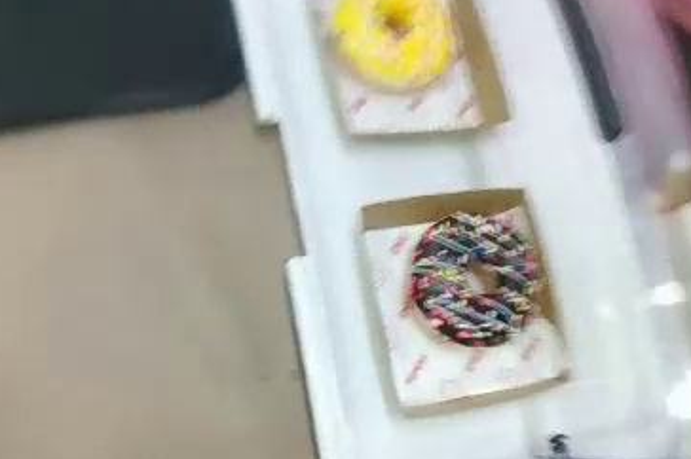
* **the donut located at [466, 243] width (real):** 8.1 cm.
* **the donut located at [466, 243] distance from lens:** 41.5 cm.
